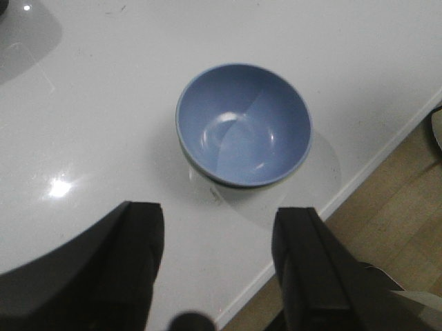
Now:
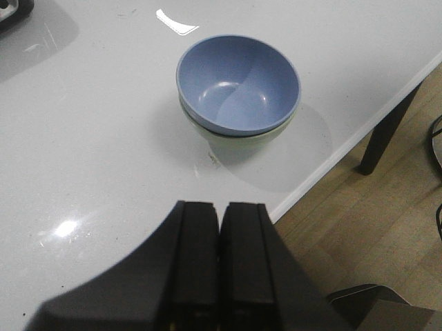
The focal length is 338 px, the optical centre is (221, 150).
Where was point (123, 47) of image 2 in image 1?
[114, 56]
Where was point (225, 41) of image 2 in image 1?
[229, 68]
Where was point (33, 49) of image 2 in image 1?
[13, 58]
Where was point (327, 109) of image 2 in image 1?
[336, 136]
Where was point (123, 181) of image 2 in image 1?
hidden
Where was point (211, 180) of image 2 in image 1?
[214, 221]
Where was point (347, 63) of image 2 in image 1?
[359, 79]
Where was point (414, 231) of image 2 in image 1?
[406, 209]
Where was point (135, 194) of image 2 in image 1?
hidden
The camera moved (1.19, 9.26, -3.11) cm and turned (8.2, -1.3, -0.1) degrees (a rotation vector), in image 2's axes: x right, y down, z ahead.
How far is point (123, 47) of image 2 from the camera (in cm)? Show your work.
Same point in image 1: (114, 56)
Lens distortion: small
Corrected for the turn = (114, 56) rotated by (-8.2, 1.3, 0.1) degrees = (125, 107)
Parallax in y = 107 - 47 = 60 px
Pixels from centre = 107 - 150 = -43 px
Depth = (focal length · move down - pixels from centre · move ahead) / parallax = (338 · 9.26 - (-43) · (-3.11)) / 60 = (3129.88 - 133.73) / 60 = 2996.15 / 60 = 49.9 cm
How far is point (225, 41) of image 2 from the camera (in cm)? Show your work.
Same point in image 1: (229, 68)
Lens distortion: small
Corrected for the turn = (229, 68) rotated by (-8.2, 1.3, 0.1) degrees = (237, 118)
Parallax in y = 118 - 41 = 77 px
Pixels from centre = 118 - 150 = -32 px
Depth = (focal length · move down - pixels from centre · move ahead) / parallax = (338 · 9.26 - (-32) · (-3.11)) / 77 = (3129.88 - 99.52) / 77 = 3030.36 / 77 = 39.4 cm
